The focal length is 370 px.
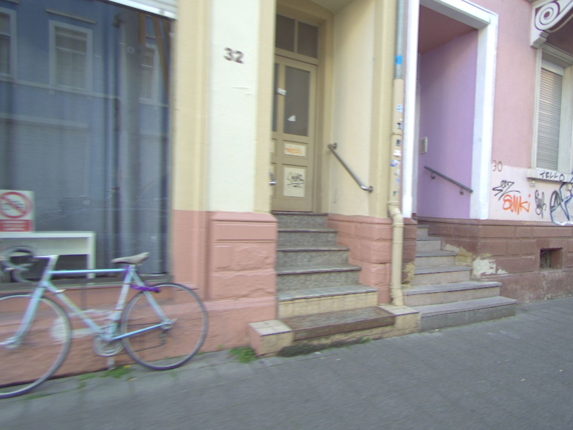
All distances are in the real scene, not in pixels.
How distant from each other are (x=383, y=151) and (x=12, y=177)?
363 cm

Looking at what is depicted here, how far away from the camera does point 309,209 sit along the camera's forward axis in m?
5.21

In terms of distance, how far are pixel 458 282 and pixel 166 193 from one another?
395 centimetres

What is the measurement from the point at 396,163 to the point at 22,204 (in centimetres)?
367

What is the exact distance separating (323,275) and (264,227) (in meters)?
1.00

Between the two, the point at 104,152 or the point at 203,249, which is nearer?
the point at 203,249

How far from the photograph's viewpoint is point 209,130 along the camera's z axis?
342 cm

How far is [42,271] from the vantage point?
2.90 m

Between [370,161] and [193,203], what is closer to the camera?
[193,203]

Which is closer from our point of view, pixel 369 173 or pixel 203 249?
pixel 203 249

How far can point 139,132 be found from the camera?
3889 millimetres

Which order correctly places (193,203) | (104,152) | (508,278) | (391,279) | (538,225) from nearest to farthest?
(193,203) → (104,152) → (391,279) → (508,278) → (538,225)

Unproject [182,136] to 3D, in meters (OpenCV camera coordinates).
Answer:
(-0.90, -0.65, 3.33)

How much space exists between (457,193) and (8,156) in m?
5.43

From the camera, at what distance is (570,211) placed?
6.41 m

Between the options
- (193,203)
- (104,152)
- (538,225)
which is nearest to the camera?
(193,203)

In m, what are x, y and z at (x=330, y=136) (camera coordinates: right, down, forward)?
(0.62, -1.04, 5.18)

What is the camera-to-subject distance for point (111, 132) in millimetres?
3817

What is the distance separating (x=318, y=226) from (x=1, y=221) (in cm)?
337

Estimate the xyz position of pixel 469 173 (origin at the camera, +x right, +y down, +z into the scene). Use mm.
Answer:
(2680, -585, 5328)

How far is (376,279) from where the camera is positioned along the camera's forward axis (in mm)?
4271

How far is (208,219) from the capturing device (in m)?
3.45

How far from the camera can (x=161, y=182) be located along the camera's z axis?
13.2 ft
